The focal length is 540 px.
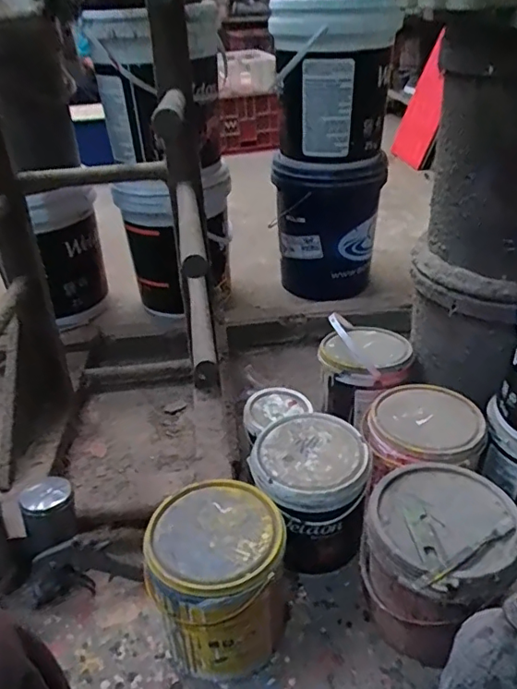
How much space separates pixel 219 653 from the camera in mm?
703

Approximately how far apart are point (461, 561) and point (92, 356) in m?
1.048

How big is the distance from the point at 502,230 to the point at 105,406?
3.031 feet

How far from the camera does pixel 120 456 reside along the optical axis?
1.101 metres

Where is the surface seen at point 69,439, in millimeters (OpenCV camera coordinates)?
(-394, 197, 1131)

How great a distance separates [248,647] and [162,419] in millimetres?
613

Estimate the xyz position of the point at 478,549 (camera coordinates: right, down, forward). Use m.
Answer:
(0.269, 0.251, 0.661)

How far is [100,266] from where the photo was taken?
156.5 centimetres

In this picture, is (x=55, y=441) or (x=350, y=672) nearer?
(x=350, y=672)

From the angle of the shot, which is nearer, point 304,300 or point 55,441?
point 55,441

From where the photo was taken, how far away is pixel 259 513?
72.8 centimetres

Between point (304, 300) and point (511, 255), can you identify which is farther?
point (304, 300)

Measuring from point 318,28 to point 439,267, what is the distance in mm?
688

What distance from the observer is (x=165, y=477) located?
1.059m

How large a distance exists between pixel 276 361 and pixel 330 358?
0.395 metres

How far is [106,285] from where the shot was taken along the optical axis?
1640 mm

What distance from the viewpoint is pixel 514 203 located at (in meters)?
0.816

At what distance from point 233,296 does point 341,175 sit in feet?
1.892

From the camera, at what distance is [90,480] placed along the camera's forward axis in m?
1.065

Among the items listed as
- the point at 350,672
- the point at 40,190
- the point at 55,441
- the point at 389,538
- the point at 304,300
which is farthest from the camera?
the point at 304,300

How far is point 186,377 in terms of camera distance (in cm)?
133.7

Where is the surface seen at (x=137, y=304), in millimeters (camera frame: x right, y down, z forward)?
(-362, -120, 1615)

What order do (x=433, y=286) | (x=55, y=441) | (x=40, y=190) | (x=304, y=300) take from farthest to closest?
(x=304, y=300), (x=40, y=190), (x=55, y=441), (x=433, y=286)
